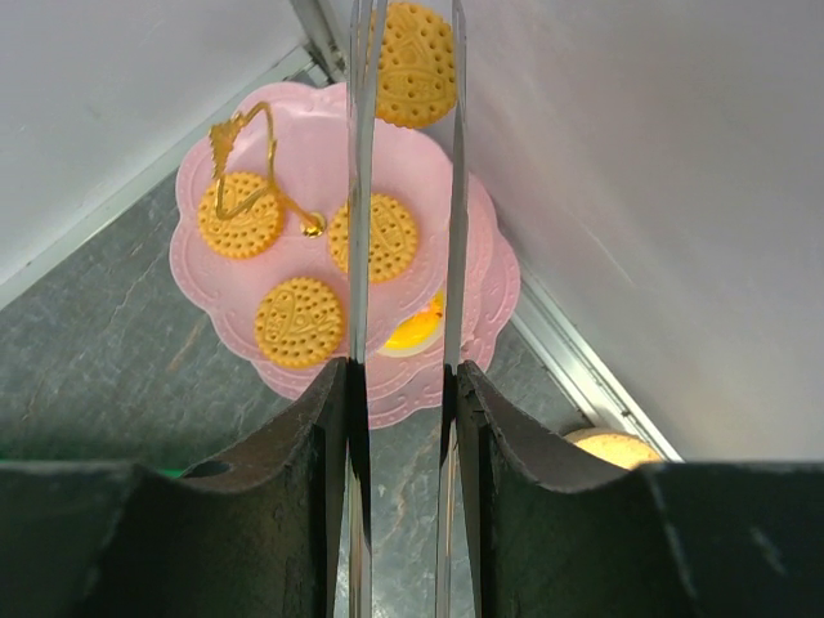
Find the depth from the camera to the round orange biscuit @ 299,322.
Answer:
25.9 centimetres.
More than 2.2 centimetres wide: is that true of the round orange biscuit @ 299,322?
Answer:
Yes.
